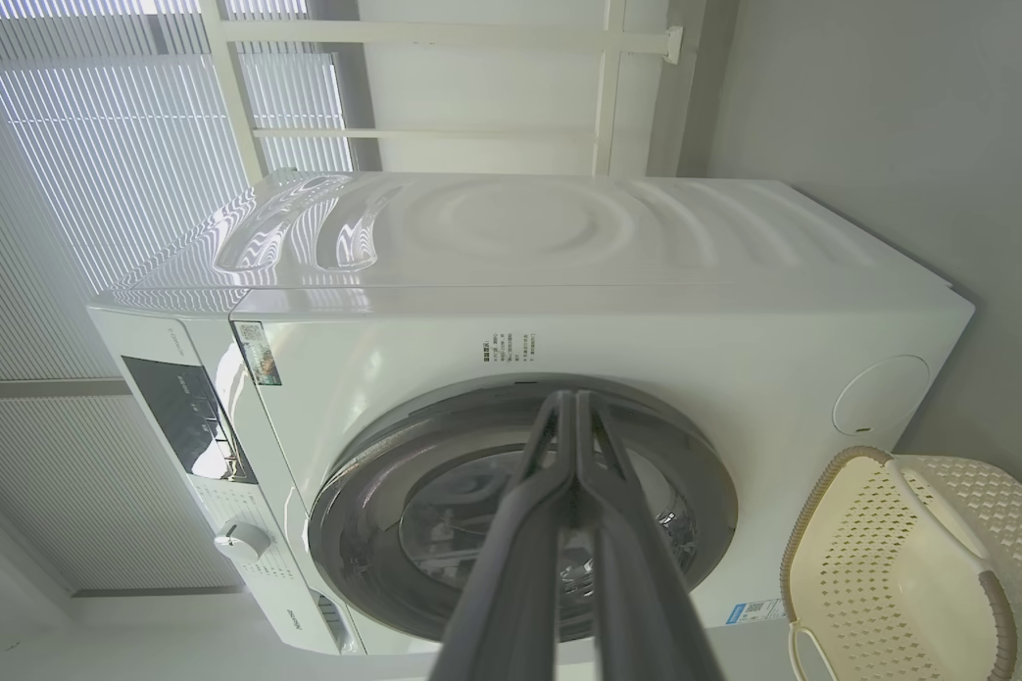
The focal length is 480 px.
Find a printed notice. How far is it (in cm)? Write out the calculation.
Position in the image: (511, 346)
Opposite edges: (482, 347), (536, 347)
Apparent size = 536 - 482 = 54 px
Actual size ≈ 4.7 cm
Depth = focal length * actual size / apparent size = 480 * 4.7 / 54 = 41.8 cm
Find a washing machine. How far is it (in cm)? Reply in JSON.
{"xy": [351, 334], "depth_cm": 40.9}
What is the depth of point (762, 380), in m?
0.459
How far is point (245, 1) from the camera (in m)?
1.016
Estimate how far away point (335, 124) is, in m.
1.163
